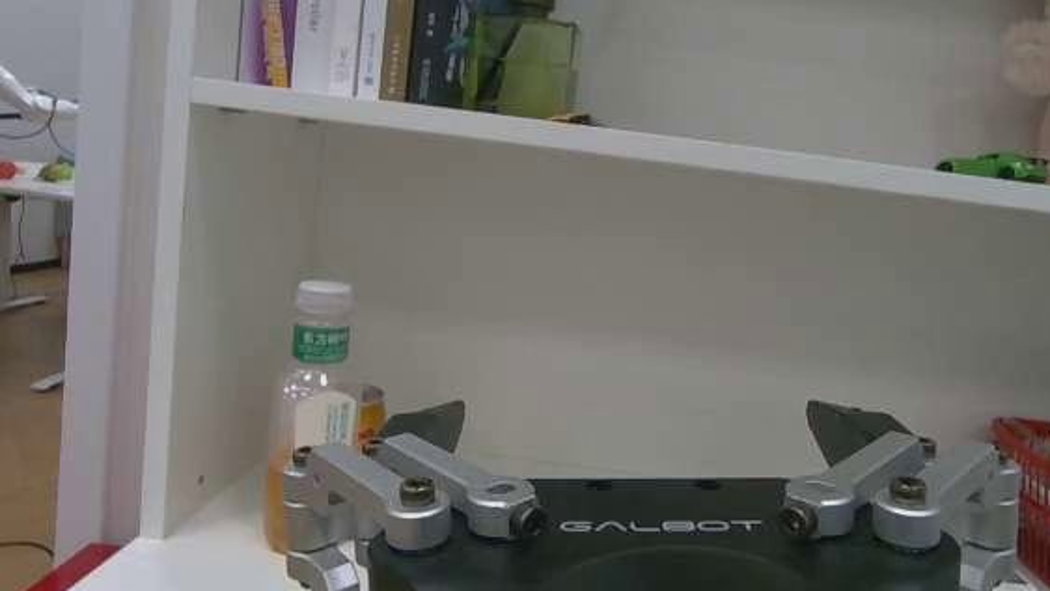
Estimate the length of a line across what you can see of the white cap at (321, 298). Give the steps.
True span ≈ 4.0 cm
Edge pixels: (295, 298), (351, 298)
Apparent span = 351 − 295 = 56 px
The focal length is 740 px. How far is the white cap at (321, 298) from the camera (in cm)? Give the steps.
Distance = focal length × true span ÷ apparent span = 740 × 4.0 ÷ 56 = 52.9 cm
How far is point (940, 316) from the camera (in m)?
0.76
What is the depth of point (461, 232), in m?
0.76
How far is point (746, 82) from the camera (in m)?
0.74
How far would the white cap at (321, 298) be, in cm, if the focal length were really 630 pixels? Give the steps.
Distance = focal length × true span ÷ apparent span = 630 × 4.0 ÷ 56 = 45.0 cm
